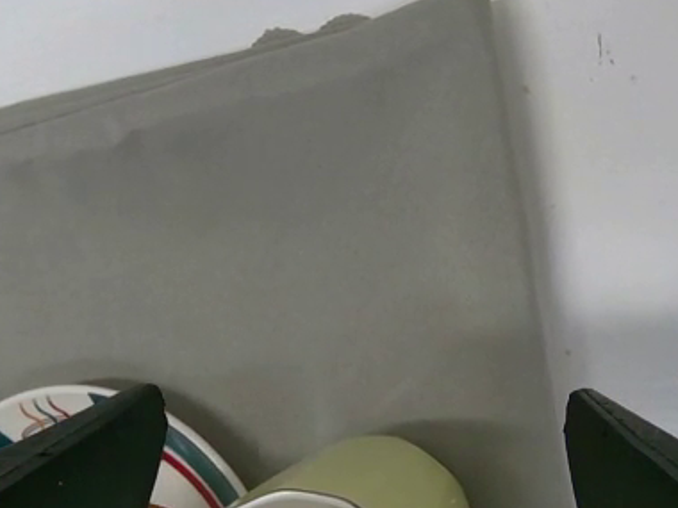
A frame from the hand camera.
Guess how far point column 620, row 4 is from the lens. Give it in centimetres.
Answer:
28.1 cm
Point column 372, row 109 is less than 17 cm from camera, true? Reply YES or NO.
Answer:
NO
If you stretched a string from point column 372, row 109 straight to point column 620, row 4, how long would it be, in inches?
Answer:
4.2 in
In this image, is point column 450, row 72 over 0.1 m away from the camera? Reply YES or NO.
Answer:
YES
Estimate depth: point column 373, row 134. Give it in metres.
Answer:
0.297 m
